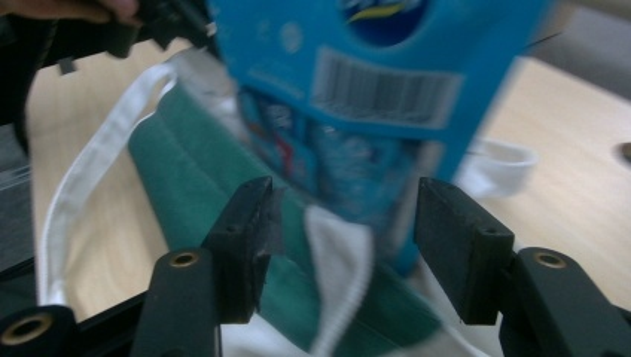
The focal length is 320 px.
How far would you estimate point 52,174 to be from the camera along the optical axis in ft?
1.04

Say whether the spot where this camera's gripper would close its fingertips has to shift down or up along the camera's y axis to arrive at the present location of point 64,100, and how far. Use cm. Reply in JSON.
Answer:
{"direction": "up", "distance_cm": 10.2}

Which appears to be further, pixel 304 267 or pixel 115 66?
pixel 115 66

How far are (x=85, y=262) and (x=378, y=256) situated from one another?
9.00 inches

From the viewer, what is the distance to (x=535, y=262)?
67 mm

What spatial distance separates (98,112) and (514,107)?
0.48 meters

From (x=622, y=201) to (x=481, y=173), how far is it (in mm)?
120

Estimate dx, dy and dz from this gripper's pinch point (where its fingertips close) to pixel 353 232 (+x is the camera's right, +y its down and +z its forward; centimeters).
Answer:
(1.6, 2.8, 9.5)

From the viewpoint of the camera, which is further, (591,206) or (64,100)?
(64,100)

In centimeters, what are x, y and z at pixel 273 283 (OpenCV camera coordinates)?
(-3.0, 7.5, 23.1)

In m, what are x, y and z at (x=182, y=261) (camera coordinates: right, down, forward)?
(-0.029, 0.018, 0.070)

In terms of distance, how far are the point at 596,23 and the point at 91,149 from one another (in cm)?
276.7

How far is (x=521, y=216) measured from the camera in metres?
0.28

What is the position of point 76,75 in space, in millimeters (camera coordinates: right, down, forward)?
(-318, -138, 428)

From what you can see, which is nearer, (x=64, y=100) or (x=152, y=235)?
(x=152, y=235)

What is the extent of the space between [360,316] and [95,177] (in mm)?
274

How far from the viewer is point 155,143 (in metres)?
0.31

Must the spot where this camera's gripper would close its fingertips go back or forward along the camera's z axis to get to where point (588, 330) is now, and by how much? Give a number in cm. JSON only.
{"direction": "back", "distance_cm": 6.0}

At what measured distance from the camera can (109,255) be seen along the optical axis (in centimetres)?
25.9

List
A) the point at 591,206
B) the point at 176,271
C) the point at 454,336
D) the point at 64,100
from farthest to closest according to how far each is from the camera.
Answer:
the point at 64,100 → the point at 591,206 → the point at 454,336 → the point at 176,271

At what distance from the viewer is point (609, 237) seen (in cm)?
26.4

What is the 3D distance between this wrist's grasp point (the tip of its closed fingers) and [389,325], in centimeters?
13.8

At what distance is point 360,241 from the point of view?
0.21 m

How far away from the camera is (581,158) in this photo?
1.050ft

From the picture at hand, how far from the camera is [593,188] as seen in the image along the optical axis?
297mm

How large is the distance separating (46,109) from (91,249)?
230mm

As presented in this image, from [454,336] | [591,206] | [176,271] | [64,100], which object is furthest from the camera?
[64,100]
